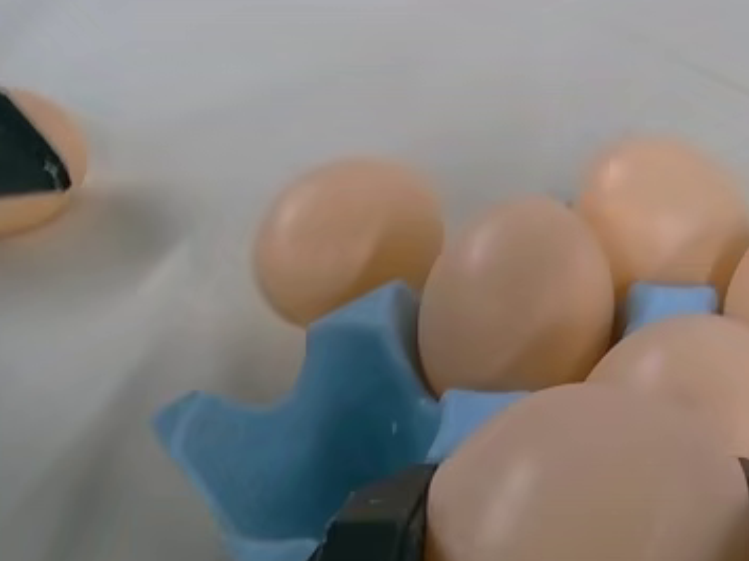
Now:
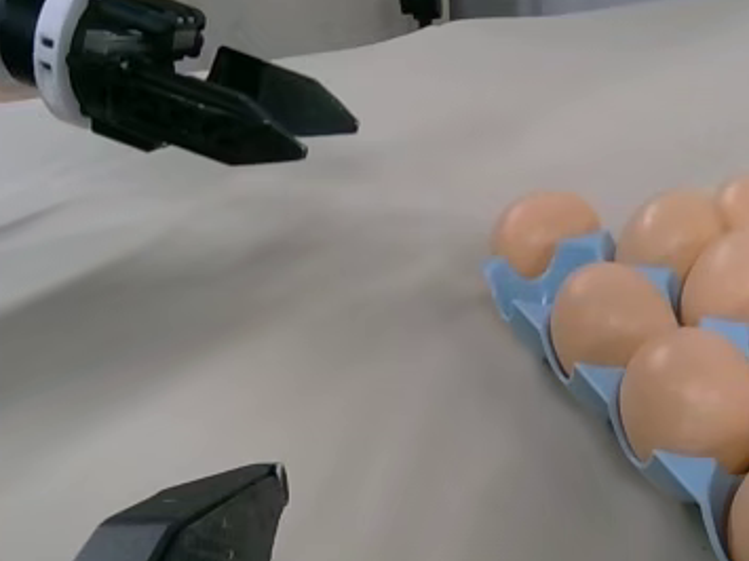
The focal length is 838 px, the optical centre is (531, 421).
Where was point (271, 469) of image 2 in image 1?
on the gripper
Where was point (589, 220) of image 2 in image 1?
[416, 218]
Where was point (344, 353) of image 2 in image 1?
[27, 520]
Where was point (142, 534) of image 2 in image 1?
on the gripper
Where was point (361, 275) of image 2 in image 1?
[61, 328]
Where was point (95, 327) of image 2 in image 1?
out of view
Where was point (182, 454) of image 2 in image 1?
out of view
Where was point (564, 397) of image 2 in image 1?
out of view
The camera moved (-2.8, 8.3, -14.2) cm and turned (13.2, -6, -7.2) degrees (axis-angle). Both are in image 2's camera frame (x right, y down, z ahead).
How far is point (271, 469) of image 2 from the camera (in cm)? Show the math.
Same point in image 1: it moves with the camera, so can't triangulate
Depth ~ 9.8 cm
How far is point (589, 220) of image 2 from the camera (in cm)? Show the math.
Same point in image 1: (416, 218)
Lens distortion: small
Without the rotation = (416, 218) rotated by (-13.2, 6, 7.2) degrees = (520, 409)
Shift in y = 409 - 220 = 189 px
Pixels from centre = 409 - 421 = -12 px
Depth = (focal length * move down - pixels from centre * move ahead) / shift = (838 * 8.3 - (-12) * (-14.2)) / 189 = (6955.4 - 170.4) / 189 = 6785 / 189 = 35.9 cm
